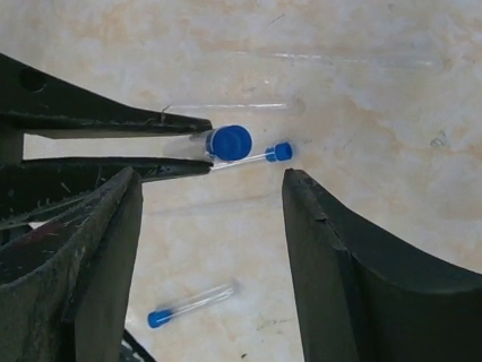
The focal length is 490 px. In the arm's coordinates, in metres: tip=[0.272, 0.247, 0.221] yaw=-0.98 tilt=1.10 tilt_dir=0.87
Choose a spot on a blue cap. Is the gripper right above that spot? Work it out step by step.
Blue cap: at (229, 140)
Where the gripper would land: (365, 184)
Offset right in the image: about -0.008 m
Offset up in the image: about 0.014 m
Image right, in the arm's axes = (cos(yaw), sin(yaw)) = (cos(-0.98), sin(-0.98)) = (0.557, -0.830)
Image up, in the arm's axes = (-sin(yaw), cos(yaw)) = (0.830, 0.557)
Move = offset right * image right + offset up * image up = -0.008 * (0.557, -0.830) + 0.014 * (0.830, 0.557) = (0.007, 0.014) m
Goal = tip + move = (0.272, 0.247) + (0.007, 0.014) = (0.279, 0.261) m
Length of the move = sqrt(0.007^2 + 0.014^2) = 0.016 m
Lined up (within 0.02 m)? 0.016 < 0.02, so yes
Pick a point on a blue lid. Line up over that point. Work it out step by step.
Blue lid: at (158, 316)
Where the gripper would land: (365, 184)
Offset right in the image: about -0.169 m
Offset up in the image: about -0.105 m
Image right, in the arm's axes = (cos(yaw), sin(yaw)) = (cos(-0.98), sin(-0.98)) = (0.557, -0.830)
Image up, in the arm's axes = (-sin(yaw), cos(yaw)) = (0.830, 0.557)
Move = offset right * image right + offset up * image up = -0.169 * (0.557, -0.830) + (-0.105) * (0.830, 0.557) = (-0.181, 0.082) m
Goal = tip + move = (0.272, 0.247) + (-0.181, 0.082) = (0.091, 0.329) m
Length of the move = sqrt((-0.181)^2 + 0.082^2) = 0.199 m
Already lined up (within 0.02 m)? 0.199 >= 0.02, so no
